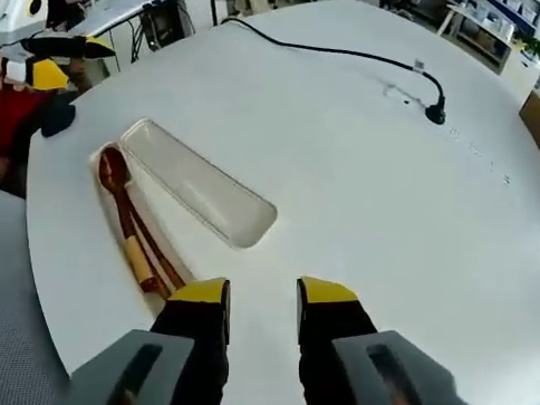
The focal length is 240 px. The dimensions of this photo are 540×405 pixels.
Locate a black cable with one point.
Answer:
(337,51)

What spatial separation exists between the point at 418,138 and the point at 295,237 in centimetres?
22.1

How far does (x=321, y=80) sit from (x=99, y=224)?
369 millimetres

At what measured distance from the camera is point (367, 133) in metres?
0.27

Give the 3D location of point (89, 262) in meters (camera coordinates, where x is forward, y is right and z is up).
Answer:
(0.195, -0.193, -0.073)

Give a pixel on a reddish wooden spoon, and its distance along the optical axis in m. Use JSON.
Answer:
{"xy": [112, 166], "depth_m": 0.229}

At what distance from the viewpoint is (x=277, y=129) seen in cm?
27.5

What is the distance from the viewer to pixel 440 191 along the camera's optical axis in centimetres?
23.0

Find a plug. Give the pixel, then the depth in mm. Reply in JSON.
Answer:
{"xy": [433, 114], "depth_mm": 279}

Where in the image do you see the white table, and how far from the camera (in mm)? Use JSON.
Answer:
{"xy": [381, 227], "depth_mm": 214}

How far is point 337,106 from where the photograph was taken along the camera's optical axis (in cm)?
29.6

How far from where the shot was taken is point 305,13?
507 millimetres

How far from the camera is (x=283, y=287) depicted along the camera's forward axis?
0.629ft

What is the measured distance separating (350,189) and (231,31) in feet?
1.53

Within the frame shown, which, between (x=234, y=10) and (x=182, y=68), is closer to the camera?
(x=182, y=68)

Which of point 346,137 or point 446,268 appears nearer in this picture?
point 446,268

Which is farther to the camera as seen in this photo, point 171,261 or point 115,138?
point 115,138

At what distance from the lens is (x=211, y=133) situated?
275 mm

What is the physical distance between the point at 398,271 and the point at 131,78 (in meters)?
0.53

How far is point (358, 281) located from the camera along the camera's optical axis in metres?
0.19

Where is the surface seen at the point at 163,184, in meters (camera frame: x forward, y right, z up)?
(0.238, -0.116, 0.017)
